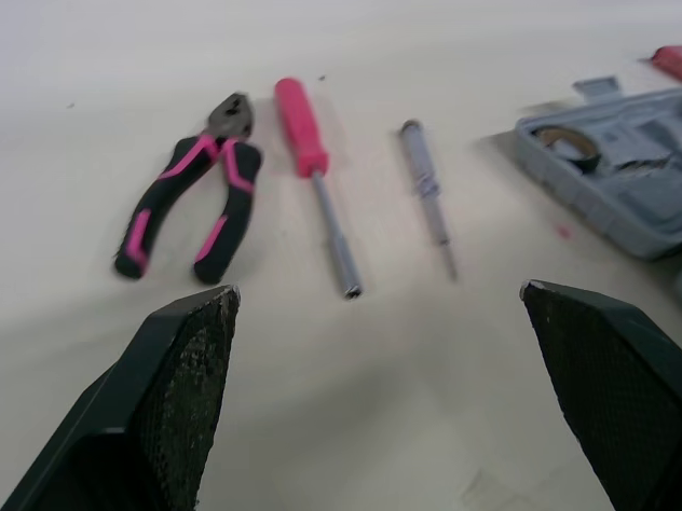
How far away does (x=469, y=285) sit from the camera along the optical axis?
0.632 ft

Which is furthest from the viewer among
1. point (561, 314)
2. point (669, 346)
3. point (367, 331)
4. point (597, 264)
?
point (597, 264)

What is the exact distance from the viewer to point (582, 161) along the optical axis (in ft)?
0.817

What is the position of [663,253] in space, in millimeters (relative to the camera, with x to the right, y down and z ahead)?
(163, -1, 212)

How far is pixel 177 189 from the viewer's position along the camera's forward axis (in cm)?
20.5

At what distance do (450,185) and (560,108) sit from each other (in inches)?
5.76

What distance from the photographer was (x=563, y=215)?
23.2 centimetres

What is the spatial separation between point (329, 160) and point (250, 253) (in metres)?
0.080

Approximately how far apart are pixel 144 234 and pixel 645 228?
0.790 feet

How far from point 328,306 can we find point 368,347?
2.4 cm

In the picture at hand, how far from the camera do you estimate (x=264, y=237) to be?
0.197 metres

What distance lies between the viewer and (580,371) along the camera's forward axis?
80 millimetres

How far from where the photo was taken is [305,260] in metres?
0.191

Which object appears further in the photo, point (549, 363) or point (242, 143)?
point (242, 143)

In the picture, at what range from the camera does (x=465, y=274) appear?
19.6 cm

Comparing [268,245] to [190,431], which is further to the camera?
[268,245]

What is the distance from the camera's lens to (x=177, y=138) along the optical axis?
0.235 m

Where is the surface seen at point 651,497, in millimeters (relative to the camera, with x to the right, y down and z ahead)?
(46, 36, 62)

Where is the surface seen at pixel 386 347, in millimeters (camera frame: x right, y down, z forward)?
(18, 36, 167)

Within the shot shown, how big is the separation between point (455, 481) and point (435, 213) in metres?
0.126

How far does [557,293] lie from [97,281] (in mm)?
164

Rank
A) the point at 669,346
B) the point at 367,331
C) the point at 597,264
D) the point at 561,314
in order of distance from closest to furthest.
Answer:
the point at 669,346, the point at 561,314, the point at 367,331, the point at 597,264

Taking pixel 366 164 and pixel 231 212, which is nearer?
pixel 231 212
